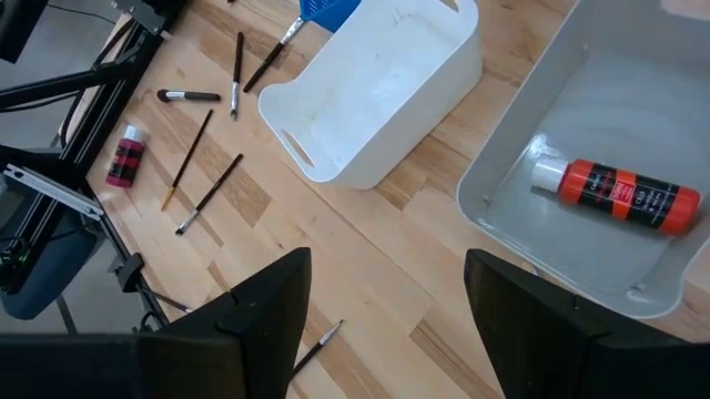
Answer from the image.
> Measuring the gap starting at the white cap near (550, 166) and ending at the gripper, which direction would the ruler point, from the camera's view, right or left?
Left
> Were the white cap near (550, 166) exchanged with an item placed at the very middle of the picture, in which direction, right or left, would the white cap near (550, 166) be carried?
Left
